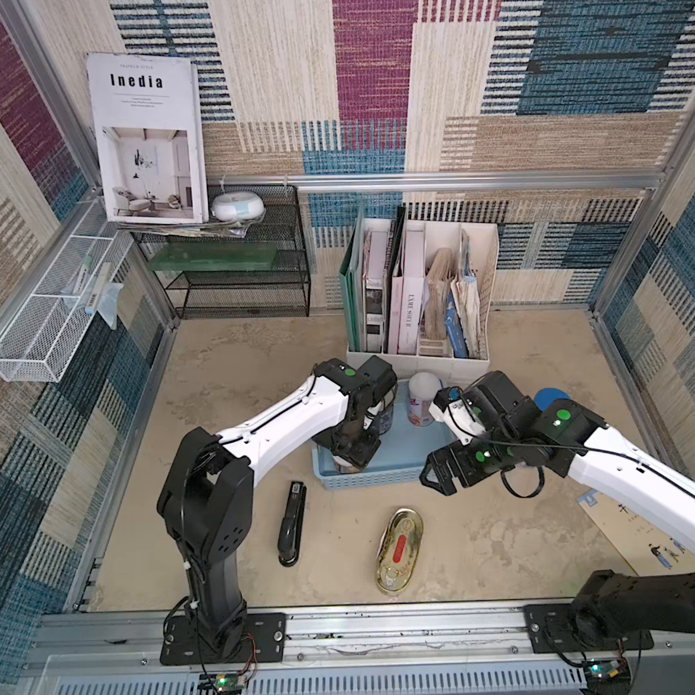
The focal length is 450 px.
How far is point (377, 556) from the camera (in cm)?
80.3
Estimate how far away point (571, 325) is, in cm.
120.9
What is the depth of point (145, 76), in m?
0.753
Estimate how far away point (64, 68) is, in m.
0.793
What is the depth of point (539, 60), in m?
0.796
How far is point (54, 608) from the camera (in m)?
0.806
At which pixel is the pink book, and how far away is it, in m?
(407, 304), 0.977 m
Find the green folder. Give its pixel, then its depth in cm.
(351, 273), 86.7 cm
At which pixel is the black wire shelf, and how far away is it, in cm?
(248, 257), 104.8 cm
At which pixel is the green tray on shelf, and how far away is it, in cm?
(230, 257), 104.1 cm
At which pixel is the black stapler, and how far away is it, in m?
(290, 536), 0.816 m
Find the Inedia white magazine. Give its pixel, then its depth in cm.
(148, 109), 77.4 cm
